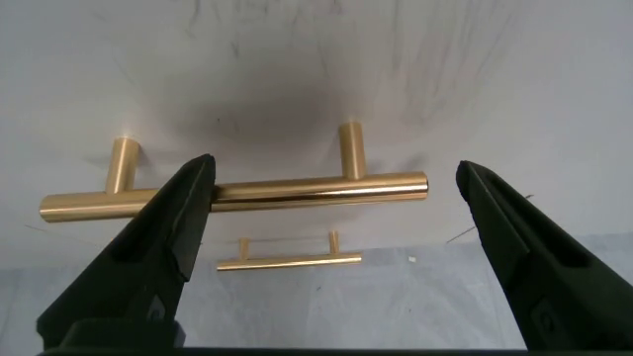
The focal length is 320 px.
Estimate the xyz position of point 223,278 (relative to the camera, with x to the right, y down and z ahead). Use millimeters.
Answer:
(-163, 176, 565)

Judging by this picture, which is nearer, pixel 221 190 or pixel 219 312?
pixel 221 190

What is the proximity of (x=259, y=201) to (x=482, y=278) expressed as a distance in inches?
21.21

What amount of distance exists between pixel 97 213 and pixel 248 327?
1.498 ft

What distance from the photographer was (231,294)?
555mm

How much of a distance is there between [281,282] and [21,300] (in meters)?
0.463

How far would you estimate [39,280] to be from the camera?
1.889 feet

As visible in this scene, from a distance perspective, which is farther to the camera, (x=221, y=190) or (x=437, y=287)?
(x=437, y=287)

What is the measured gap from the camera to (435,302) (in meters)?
0.538

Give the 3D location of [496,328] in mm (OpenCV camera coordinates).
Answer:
(294, 245, 518)

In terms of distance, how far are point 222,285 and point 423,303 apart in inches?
13.69

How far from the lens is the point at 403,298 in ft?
1.781

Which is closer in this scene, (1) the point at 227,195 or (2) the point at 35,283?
(1) the point at 227,195

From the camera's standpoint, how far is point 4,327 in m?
0.546

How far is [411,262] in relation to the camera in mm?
565

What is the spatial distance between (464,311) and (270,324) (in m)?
0.323

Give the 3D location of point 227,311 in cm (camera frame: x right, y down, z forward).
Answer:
(-14.9, 22.6, 54.5)

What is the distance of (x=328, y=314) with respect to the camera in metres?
0.536

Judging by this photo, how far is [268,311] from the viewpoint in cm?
54.2

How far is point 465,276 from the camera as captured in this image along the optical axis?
0.553m

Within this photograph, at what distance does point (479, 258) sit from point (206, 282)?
0.483 m
